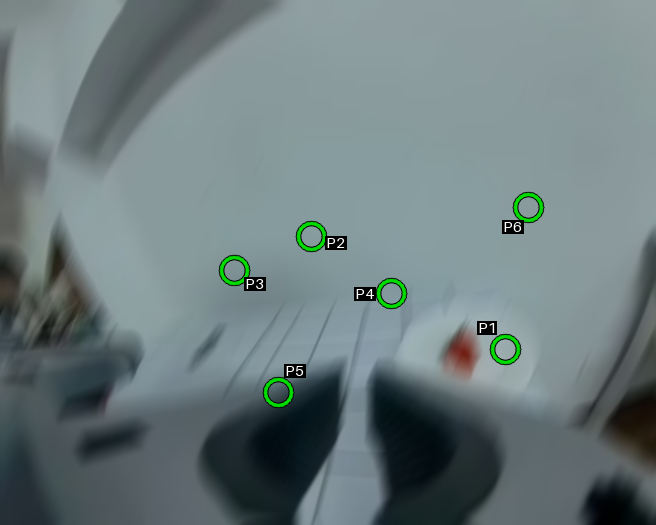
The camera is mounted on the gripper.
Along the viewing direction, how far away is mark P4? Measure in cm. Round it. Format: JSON {"result_cm": 45}
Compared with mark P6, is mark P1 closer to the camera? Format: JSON {"result": true}
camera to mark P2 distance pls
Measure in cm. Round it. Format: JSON {"result_cm": 46}
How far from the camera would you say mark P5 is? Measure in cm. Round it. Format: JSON {"result_cm": 9}
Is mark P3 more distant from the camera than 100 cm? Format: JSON {"result": false}
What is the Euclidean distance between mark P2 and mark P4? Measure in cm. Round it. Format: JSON {"result_cm": 20}
